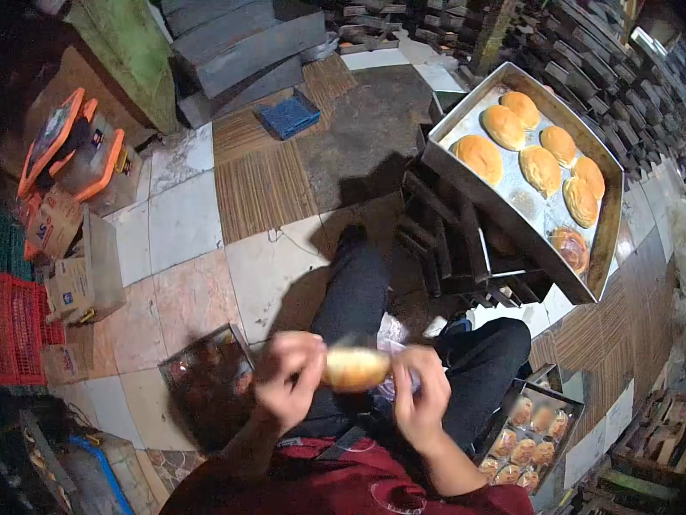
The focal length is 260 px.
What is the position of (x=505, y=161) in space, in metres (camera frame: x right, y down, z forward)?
(0.311, -0.185, 0.411)

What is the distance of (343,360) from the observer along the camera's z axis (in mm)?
243

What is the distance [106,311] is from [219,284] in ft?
2.217

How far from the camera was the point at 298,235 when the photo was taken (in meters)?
0.958

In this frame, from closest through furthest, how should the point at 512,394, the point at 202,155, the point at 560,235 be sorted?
the point at 560,235
the point at 512,394
the point at 202,155

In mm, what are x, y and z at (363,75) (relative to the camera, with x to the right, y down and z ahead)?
(107, -991, 1186)

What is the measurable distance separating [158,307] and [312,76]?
53.32 inches

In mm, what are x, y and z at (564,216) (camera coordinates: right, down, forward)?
(438, -82, 380)

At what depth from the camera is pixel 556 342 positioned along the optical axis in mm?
812

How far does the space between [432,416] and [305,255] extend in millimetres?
767

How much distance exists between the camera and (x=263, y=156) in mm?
1050

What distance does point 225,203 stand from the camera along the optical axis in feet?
3.264

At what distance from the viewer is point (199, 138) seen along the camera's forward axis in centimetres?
108.9

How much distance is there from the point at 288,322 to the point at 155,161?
1106mm

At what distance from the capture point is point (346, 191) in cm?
99.2

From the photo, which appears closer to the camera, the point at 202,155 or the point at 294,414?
the point at 294,414

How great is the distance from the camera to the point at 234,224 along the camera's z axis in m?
0.974

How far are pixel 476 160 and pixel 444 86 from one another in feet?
3.795

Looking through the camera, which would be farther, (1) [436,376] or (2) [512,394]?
(2) [512,394]

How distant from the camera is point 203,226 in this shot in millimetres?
968

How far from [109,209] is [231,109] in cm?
83.9

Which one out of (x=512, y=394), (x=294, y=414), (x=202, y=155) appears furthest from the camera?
(x=202, y=155)
